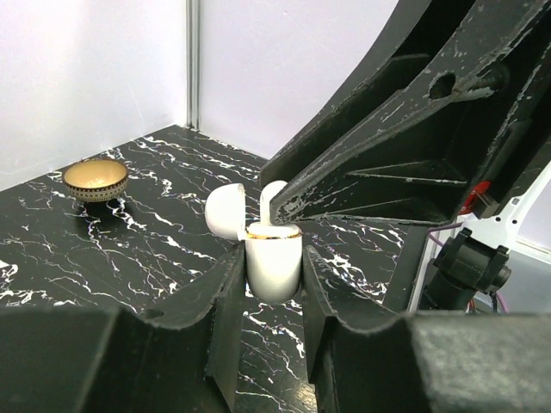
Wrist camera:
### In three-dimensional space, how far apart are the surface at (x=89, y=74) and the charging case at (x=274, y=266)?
75.4 cm

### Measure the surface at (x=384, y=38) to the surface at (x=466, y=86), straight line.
4.8 cm

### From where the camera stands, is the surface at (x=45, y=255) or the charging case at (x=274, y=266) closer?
the charging case at (x=274, y=266)

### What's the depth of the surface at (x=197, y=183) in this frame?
74.6 cm

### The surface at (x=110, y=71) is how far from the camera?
73.5 cm

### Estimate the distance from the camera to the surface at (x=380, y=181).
14.2 cm

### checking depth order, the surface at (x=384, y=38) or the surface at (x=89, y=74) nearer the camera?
the surface at (x=384, y=38)

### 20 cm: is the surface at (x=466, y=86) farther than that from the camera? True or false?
false

